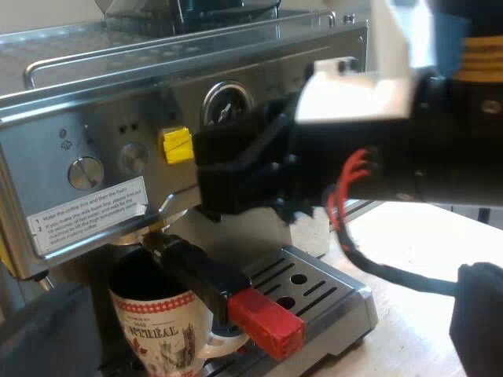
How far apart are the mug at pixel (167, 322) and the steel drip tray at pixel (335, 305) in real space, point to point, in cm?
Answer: 18.4 cm.
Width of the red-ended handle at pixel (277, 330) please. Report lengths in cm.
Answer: 2.4 cm.
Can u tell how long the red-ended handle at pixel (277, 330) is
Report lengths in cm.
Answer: 4.8 cm.
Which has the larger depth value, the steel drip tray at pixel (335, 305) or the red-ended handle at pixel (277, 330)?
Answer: The steel drip tray.
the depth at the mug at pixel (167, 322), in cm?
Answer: 35.8 cm.
